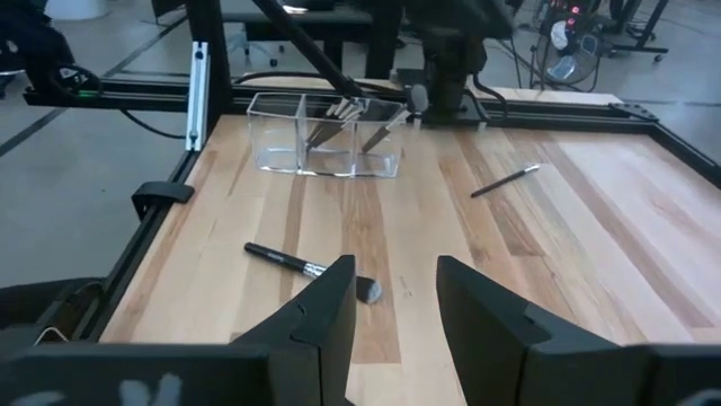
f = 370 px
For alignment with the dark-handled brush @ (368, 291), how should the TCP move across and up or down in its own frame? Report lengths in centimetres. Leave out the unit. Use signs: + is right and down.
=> [-0.5, 12.5]
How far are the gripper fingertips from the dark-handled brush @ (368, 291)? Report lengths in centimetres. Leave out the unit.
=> 21.4
